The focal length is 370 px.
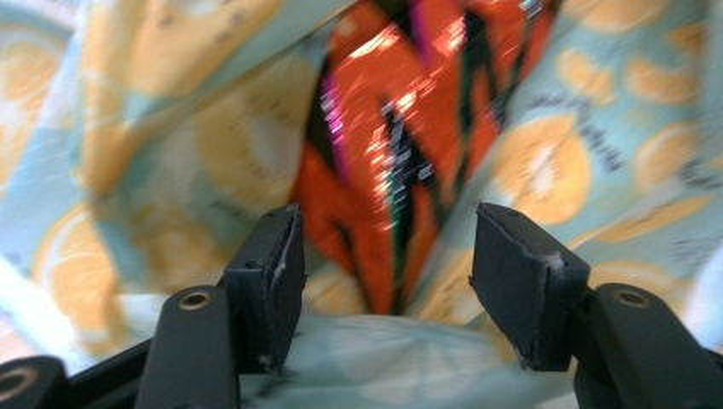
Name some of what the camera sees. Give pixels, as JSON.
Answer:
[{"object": "packet", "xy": [384, 128]}]

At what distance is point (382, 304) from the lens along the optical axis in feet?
0.49

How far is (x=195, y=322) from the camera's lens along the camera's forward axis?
0.199 feet

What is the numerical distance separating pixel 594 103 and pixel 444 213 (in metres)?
0.08

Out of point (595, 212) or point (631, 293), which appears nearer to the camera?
point (631, 293)

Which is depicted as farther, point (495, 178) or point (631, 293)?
point (495, 178)

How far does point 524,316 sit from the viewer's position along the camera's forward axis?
0.255ft

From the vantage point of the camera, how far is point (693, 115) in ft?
0.51

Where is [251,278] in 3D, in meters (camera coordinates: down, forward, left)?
(0.014, 0.068, 0.020)

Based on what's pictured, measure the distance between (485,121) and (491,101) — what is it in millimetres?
10

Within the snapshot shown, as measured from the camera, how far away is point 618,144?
157 mm

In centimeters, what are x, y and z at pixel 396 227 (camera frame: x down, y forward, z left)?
(0.9, 15.4, -1.4)

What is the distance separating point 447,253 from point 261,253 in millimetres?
93

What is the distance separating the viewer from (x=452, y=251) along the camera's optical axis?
0.484ft

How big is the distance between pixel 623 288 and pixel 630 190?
0.345 ft

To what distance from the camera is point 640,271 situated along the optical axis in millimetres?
139

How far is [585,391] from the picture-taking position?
0.218 ft

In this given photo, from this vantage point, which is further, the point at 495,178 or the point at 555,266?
the point at 495,178
